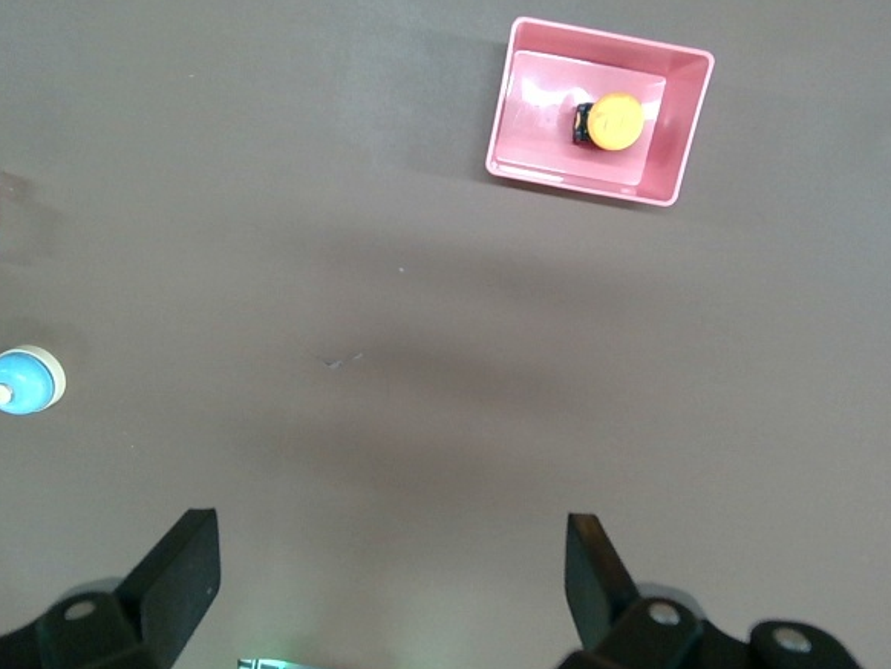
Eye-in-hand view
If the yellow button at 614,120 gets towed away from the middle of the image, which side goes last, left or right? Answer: Left.
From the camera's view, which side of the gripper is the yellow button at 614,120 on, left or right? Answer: Right.
